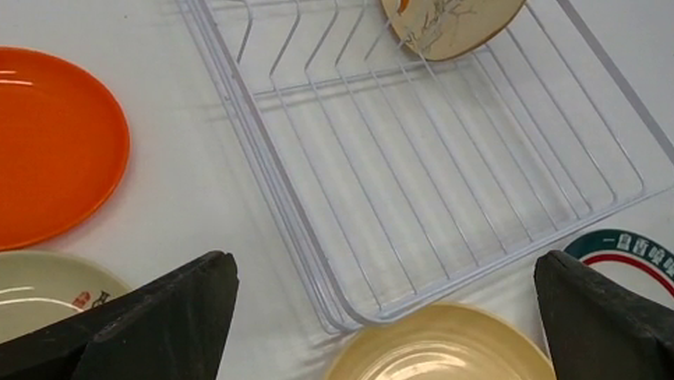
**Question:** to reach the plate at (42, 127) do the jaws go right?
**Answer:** no

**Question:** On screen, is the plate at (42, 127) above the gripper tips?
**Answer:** yes

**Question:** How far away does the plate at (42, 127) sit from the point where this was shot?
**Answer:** 14.5 inches

